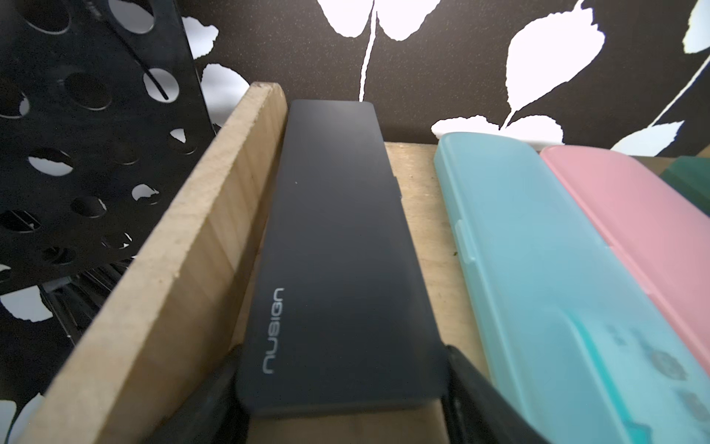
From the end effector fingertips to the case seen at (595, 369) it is 8.8 cm.
